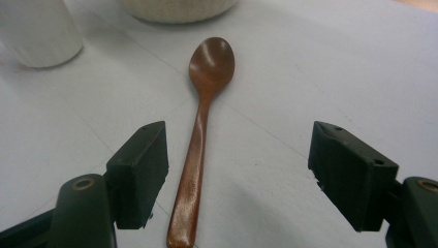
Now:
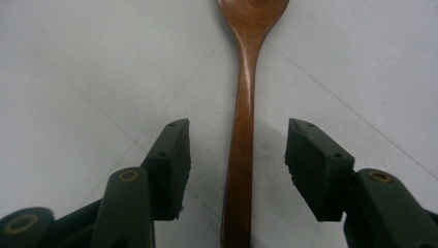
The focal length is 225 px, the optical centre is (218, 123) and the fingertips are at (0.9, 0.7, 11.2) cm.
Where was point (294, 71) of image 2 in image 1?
[237, 115]
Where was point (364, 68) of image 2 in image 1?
[283, 116]
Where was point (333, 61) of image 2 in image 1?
[263, 111]
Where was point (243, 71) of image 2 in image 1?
[200, 108]
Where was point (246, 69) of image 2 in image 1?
[202, 106]
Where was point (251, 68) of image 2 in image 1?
[206, 106]
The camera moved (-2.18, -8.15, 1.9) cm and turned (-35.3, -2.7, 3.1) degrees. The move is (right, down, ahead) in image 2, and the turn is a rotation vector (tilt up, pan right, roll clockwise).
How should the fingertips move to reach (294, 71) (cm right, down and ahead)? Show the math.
Match in image 1: (237, 115)
Lens distortion: small
With the camera's turn undone = (237, 115) rotated by (35.3, 2.7, -3.1) degrees = (249, -51)
Shift in y = -51 - 71 = -122 px
Pixels from centre = -51 - 123 = -174 px
Depth = (focal length × move down - pixels from centre × move ahead) / shift = (225 × (-8.15) - (-174) × 1.9) / (-122) = (-1833.75 - (-330.6)) / (-122) = -1503.15 / (-122) = 12.3 cm
Right of the camera = (x - centre x) × depth / focal length = (294 - 218) × 12.3 / 225 = 4.2 cm
Down from the camera = (y - centre y) × depth / focal length = (71 - 123) × 12.3 / 225 = -2.8 cm
From the fingertips = (right, down, depth) - fingertips = (4.2, -2.8, 12.3) - (0.9, 0.7, 11.2) = (3.3, -3.5, 1.1) cm
Between the fingers? no
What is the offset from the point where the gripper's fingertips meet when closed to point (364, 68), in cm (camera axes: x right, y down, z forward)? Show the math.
Match in image 1: (283, 116)
Lens distortion: small
With the camera's turn undone = (283, 116) rotated by (35.3, 2.7, -3.1) degrees = (309, -54)
Shift in y = -54 - 68 = -122 px
Pixels from centre = -54 - 123 = -177 px
Depth = (focal length × move down - pixels from centre × move ahead) / shift = (225 × (-8.15) - (-177) × 1.9) / (-122) = (-1833.75 - (-336.3)) / (-122) = -1497.45 / (-122) = 12.3 cm
Right of the camera = (x - centre x) × depth / focal length = (364 - 218) × 12.3 / 225 = 8.0 cm
Down from the camera = (y - centre y) × depth / focal length = (68 - 123) × 12.3 / 225 = -3.0 cm
From the fingertips = (right, down, depth) - fingertips = (8.0, -3.0, 12.3) - (0.9, 0.7, 11.2) = (7.1, -3.7, 1.1) cm
Between the fingers? no
